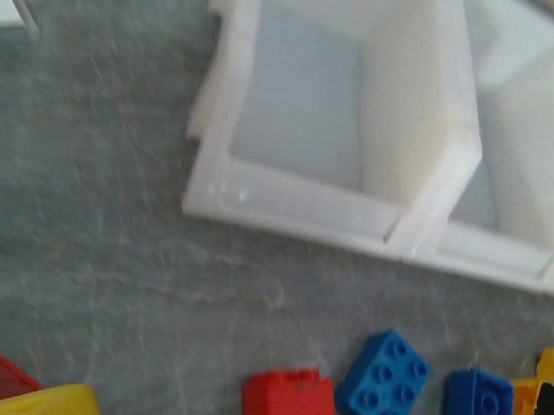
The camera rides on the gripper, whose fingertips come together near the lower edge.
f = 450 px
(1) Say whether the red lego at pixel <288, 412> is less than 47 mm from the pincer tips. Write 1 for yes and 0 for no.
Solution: 0
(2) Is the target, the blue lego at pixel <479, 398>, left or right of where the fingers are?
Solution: right
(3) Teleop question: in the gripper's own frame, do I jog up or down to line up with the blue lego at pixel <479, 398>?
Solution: down
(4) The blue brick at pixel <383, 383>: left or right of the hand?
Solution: right
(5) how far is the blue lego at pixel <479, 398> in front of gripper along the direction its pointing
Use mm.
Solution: approx. 119 mm
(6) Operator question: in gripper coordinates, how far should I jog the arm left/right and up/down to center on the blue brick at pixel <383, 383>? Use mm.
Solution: 35 mm to the right, 91 mm down
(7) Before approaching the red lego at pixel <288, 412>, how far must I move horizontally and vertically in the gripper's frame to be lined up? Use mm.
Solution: 10 mm to the left, 74 mm down
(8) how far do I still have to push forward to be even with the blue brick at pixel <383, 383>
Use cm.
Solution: approx. 10.2 cm
